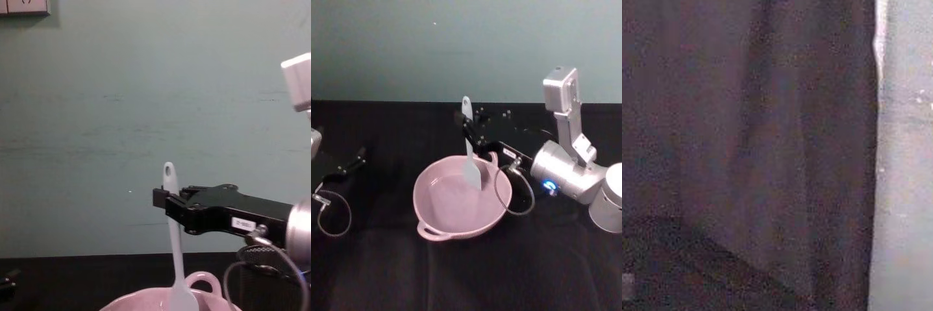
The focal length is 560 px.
(1) What's the range from the camera to the point at (866, 199)? A rough figure will do. Say it as you would aloud.
Solution: eighty-eight centimetres
(2) What's the range from the camera to the point at (862, 16)? A rough figure will do. Say it as you would aloud.
Solution: eighty-three centimetres
(3) What's the range from the camera to the point at (749, 129)? A rough figure will do. Say it as you would aloud.
Solution: eighty-six centimetres
(4) What's the range from the camera to the point at (883, 239)? A rough figure will do. Say it as you would aloud.
Solution: ninety-one centimetres
(5) What's the range from the camera to the point at (819, 36)? A rough figure will do. Say it as you would aloud.
Solution: eighty-four centimetres
